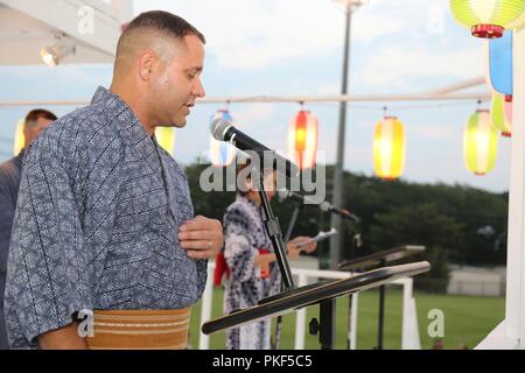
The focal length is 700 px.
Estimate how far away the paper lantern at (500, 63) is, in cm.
284.2
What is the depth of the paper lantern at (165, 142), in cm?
641.0
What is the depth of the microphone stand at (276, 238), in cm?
134.2
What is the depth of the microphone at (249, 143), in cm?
132.6
